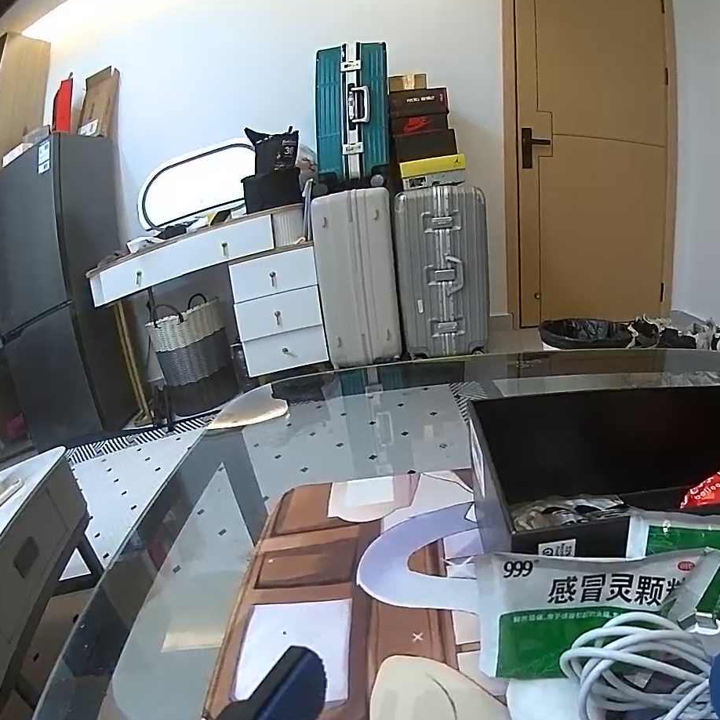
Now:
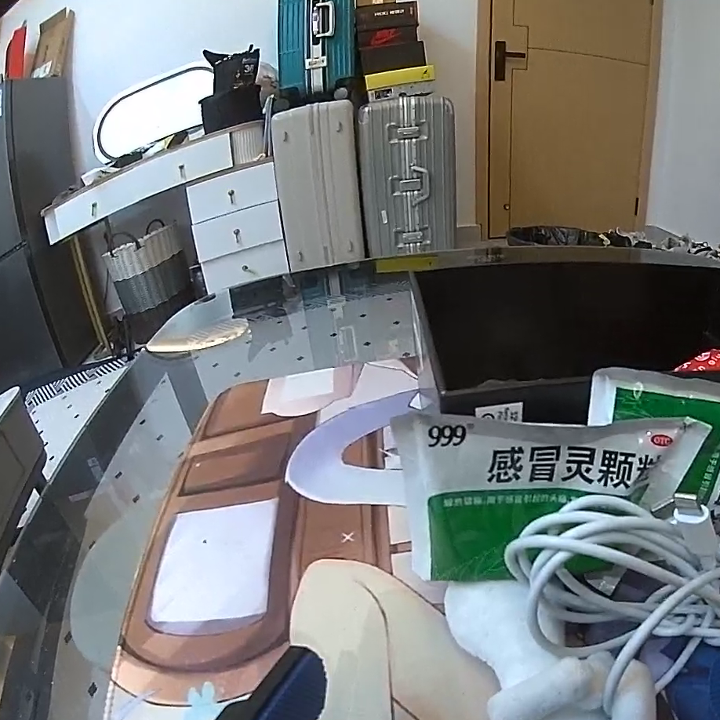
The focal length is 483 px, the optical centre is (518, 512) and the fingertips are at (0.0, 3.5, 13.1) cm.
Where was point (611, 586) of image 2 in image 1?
[644, 680]
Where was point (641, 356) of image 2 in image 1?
[669, 468]
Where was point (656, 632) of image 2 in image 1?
[681, 717]
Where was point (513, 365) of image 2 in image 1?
[555, 482]
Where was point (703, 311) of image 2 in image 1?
out of view
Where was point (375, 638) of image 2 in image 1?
out of view
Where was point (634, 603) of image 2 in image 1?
[663, 694]
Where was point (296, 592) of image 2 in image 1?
[374, 683]
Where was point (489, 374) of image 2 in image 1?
[536, 493]
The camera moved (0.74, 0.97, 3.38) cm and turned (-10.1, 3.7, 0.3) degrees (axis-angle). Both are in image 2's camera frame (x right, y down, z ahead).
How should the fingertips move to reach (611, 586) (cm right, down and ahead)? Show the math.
In image 1: (644, 680)
Lens distortion: small
Corrected for the turn = (644, 680) rotated by (10.1, -3.7, -0.3) degrees = (607, 587)
Parallax in x = 607 - 611 = -4 px, too small to triangulate
Depth ≈ 14.1 cm
Right of the camera = (x - centre x) * depth / focal length = (611 - 518) * 14.1 / 483 = 2.7 cm
Down from the camera = (y - centre y) * depth / focal length = (586 - 512) * 14.1 / 483 = 2.2 cm
Offset = (right, down, depth) - fingertips = (2.7, 2.2, 14.1) - (0.0, 3.5, 13.1) = (2.7, -1.3, 1.0) cm
Would the fingertips close on that exact spot? maybe
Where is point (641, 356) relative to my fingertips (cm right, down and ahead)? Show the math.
In image 1: (669, 468)
Lens distortion: too large to triangulate
Depth ≈ 25.8 cm
Right of the camera ≈ 6.9 cm
Down from the camera ≈ -8.9 cm
Offset = (right, down, depth) - fingertips = (6.9, -8.9, 25.8) - (0.0, 3.5, 13.1) = (6.9, -12.4, 12.7) cm
Would the fingertips close on that exact spot? no
